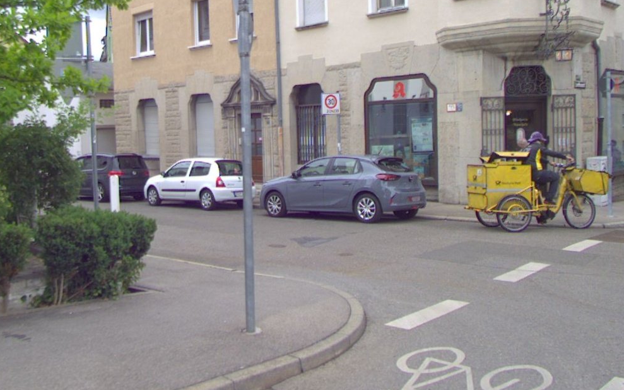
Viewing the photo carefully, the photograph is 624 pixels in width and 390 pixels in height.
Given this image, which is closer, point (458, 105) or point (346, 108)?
point (458, 105)

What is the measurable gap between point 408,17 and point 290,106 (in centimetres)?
462

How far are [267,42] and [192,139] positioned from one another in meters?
5.02

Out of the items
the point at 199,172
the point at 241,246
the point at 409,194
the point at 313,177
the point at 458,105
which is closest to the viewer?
the point at 241,246

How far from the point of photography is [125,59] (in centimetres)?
2467

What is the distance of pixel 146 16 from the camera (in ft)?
78.6

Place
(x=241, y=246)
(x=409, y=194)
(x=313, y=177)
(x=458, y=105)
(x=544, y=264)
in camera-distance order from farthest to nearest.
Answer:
(x=458, y=105)
(x=313, y=177)
(x=409, y=194)
(x=241, y=246)
(x=544, y=264)

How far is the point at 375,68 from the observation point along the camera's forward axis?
57.5ft

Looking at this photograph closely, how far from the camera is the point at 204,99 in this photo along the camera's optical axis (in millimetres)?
22522

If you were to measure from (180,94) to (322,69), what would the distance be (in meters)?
6.64

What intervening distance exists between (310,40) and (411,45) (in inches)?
131

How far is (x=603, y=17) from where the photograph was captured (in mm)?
15859

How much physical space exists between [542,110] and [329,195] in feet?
19.5

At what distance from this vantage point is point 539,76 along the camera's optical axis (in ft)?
52.4

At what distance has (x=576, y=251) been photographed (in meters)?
9.93

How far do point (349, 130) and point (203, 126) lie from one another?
6.74 metres

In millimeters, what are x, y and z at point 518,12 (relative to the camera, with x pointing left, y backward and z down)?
(-4543, -14841, -3952)

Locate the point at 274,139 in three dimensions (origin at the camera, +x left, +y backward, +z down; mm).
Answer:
(1220, -20037, -1691)

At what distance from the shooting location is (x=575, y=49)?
1422 centimetres

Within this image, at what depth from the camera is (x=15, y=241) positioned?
521cm

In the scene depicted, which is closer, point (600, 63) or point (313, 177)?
point (313, 177)

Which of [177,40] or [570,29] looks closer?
[570,29]

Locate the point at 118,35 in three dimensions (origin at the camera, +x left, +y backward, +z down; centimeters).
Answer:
(802, -2485, -638)
